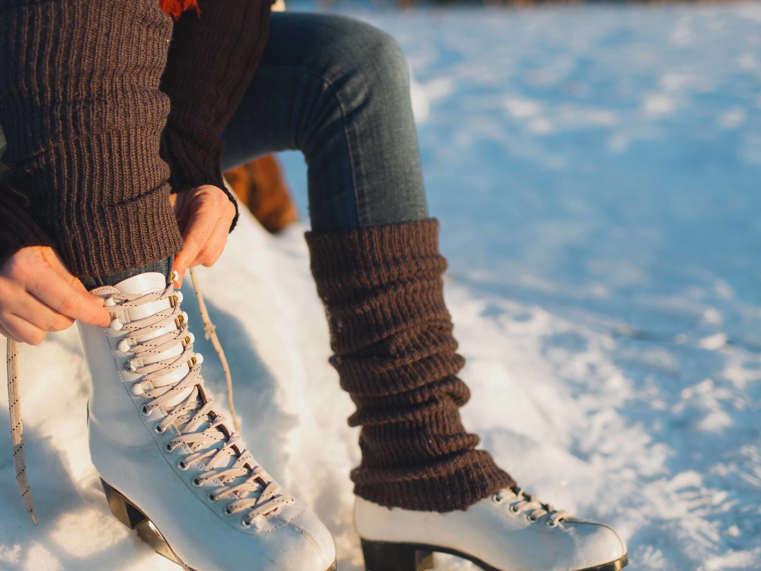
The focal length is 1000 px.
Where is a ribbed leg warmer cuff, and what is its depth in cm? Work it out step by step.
Location: (400, 366)
Edges: (363, 229), (439, 510)
Size in pixels = sqrt((439 - 363)**2 + (510 - 229)**2) = 291 px
Real size ~ 28.0 cm
Distance from the camera = focal length * real size / size in pixels = 1000 * 28.0 / 291 = 96.2 cm
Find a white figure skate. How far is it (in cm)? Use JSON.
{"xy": [194, 460], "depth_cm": 86.5}
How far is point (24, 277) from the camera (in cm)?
76.2
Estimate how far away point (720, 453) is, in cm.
123.6
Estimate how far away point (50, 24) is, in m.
0.753
